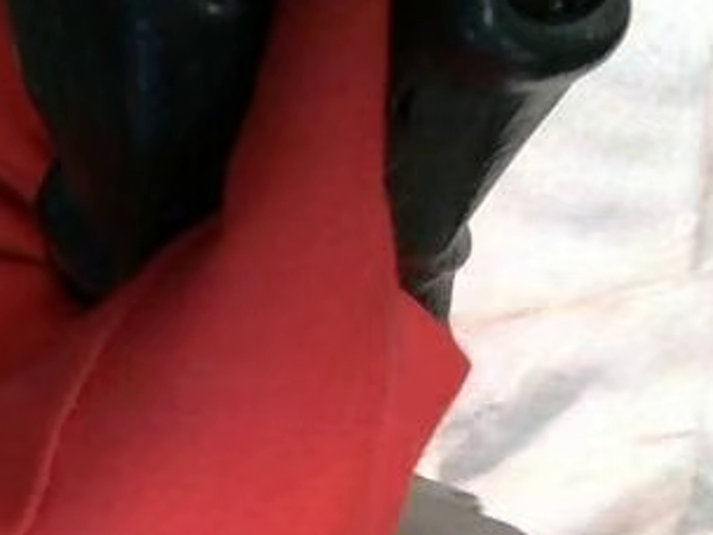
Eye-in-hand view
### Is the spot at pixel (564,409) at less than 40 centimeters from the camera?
No.

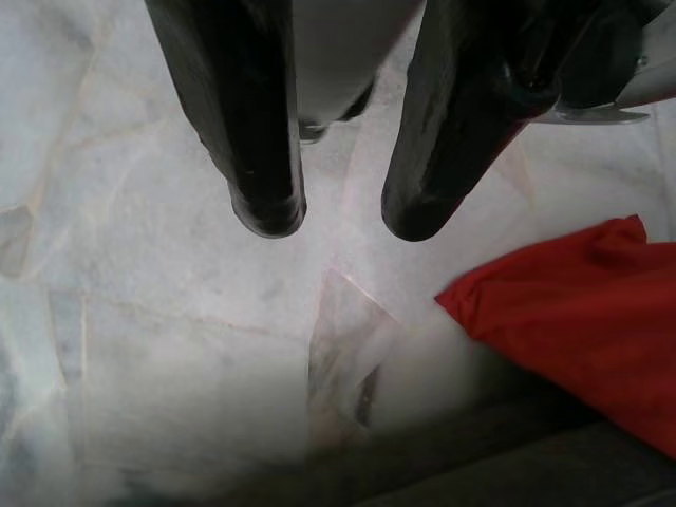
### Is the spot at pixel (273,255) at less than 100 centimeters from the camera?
Yes.

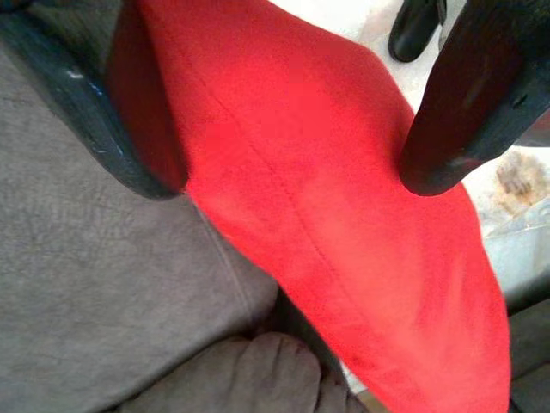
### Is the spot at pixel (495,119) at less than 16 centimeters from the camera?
Yes.

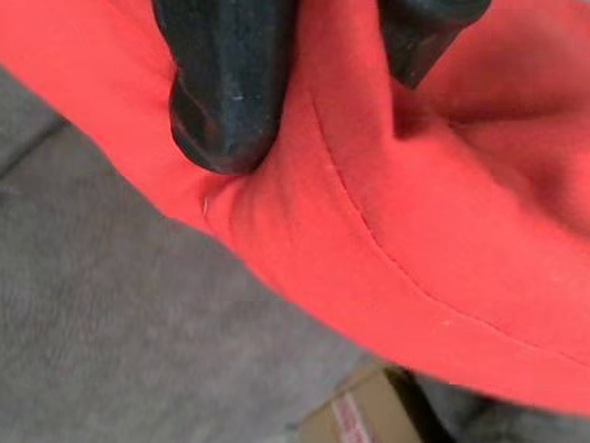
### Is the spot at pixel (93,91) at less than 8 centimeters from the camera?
No.

